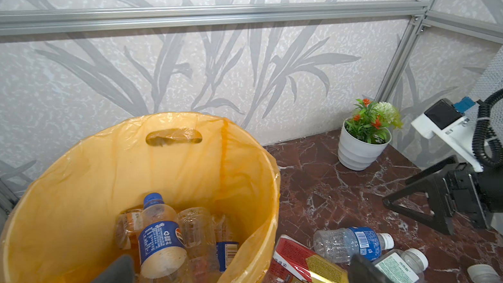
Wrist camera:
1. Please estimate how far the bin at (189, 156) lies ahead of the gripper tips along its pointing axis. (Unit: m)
0.262 m.
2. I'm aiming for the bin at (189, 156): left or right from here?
Left.
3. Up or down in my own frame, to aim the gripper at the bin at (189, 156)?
Down.
